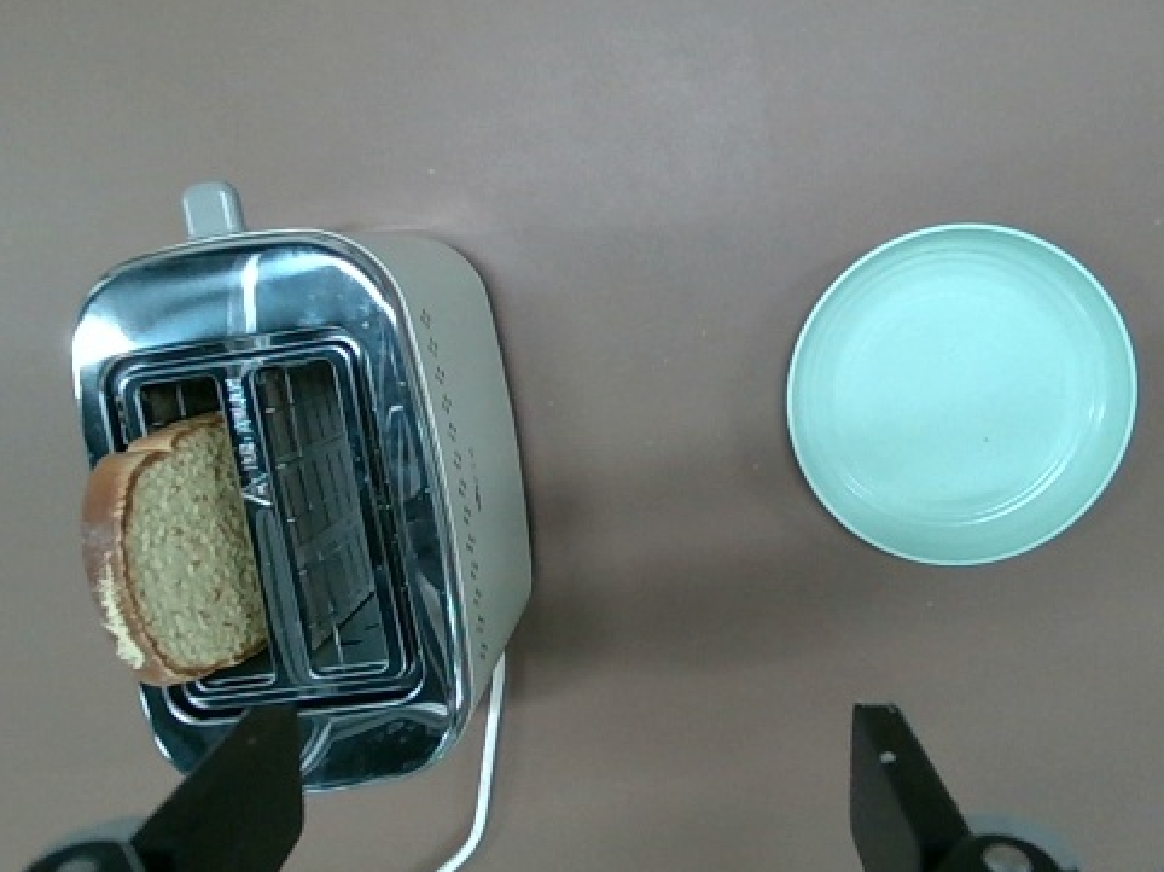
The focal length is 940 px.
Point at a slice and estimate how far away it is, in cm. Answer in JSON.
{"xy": [165, 530], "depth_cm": 37.9}
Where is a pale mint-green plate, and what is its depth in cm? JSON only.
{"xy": [959, 390], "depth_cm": 55.3}
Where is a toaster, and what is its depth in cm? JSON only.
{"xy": [344, 353], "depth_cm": 39.0}
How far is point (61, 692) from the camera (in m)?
0.61
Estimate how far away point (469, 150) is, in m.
0.56
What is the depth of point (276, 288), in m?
0.39
